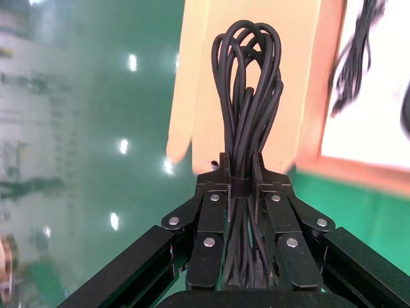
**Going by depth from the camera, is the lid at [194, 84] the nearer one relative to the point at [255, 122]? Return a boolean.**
False

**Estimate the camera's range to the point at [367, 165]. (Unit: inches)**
11.6 inches

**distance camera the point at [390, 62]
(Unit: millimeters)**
275 millimeters

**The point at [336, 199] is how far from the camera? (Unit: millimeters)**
320 millimeters

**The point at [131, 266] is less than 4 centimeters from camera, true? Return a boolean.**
False

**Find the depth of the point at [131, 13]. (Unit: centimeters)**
62.1 centimeters

